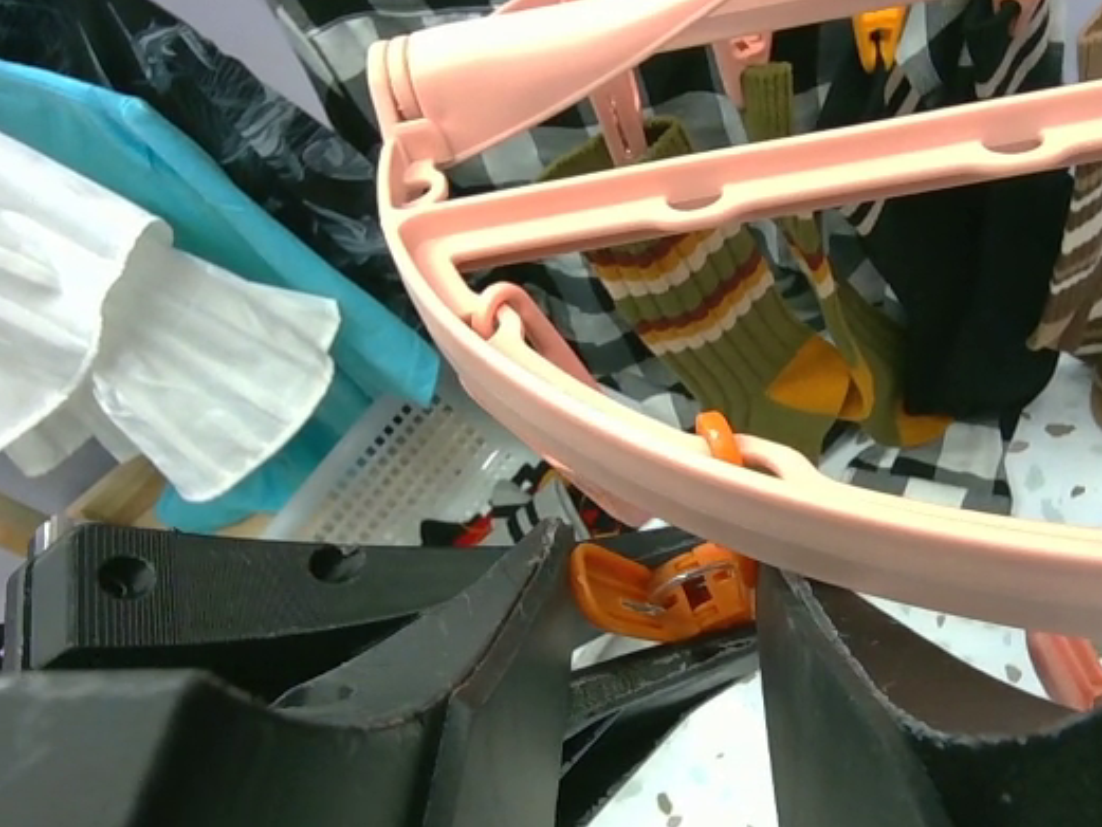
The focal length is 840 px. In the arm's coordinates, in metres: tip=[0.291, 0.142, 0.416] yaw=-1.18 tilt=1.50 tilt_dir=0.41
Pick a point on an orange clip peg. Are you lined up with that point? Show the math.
Orange clip peg: at (682, 599)
Where the gripper would land if lowered vertically: (664, 538)
Offset right in the image: about 0.001 m
Offset up in the image: about -0.008 m
Image right, in the arm's axes = (cos(yaw), sin(yaw)) = (cos(-1.18), sin(-1.18)) = (0.381, -0.925)
Image up, in the arm's axes = (-sin(yaw), cos(yaw)) = (0.925, 0.381)
Move = offset right * image right + offset up * image up = 0.001 * (0.381, -0.925) + (-0.008) * (0.925, 0.381) = (-0.007, -0.004) m
Goal = tip + move = (0.291, 0.142) + (-0.007, -0.004) = (0.284, 0.138) m
Length of the move = sqrt((-0.007)^2 + (-0.004)^2) = 0.008 m
Lined up (within 0.02 m)? 0.008 < 0.02, so yes
